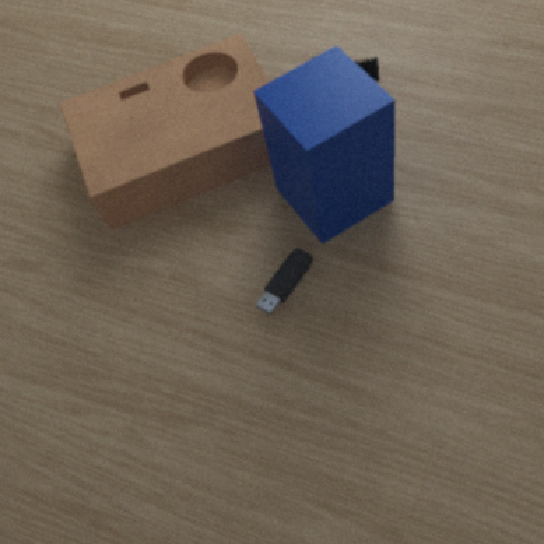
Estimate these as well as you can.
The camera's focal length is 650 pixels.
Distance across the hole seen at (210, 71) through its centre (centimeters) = 4.3
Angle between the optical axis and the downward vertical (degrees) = 33
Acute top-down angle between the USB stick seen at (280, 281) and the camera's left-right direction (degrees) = 55
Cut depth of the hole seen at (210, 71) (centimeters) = 1.4
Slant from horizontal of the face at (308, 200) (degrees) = 90
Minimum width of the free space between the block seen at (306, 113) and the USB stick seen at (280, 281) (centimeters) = 1.5
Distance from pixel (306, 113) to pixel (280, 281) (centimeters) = 11.0
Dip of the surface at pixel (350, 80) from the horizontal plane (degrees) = 0
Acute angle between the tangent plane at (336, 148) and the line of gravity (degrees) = 0
